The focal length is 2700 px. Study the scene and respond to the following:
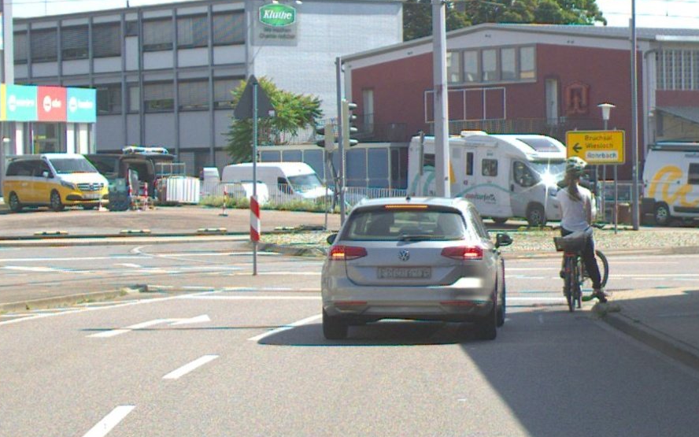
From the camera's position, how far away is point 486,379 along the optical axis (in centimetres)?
2180

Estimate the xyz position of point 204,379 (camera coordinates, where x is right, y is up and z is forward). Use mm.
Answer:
(-1163, -1289, 21650)

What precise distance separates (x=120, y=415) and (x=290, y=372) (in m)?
4.53

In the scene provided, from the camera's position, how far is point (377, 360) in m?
24.6

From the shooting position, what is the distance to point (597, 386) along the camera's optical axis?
21108 mm

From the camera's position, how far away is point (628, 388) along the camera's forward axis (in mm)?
20867

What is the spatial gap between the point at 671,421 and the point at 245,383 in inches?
184

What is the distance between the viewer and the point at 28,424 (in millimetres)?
17652

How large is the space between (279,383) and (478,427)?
14.1 ft

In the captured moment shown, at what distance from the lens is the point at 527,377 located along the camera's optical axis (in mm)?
22152

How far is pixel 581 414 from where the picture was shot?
18614 millimetres

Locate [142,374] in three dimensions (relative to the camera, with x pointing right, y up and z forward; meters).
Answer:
(-1.73, -1.29, 22.50)

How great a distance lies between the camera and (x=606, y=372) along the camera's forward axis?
22750mm

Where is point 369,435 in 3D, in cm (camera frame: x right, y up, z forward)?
(13, -135, 1688)

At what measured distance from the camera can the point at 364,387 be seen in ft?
68.6

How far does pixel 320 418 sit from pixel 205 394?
6.21ft
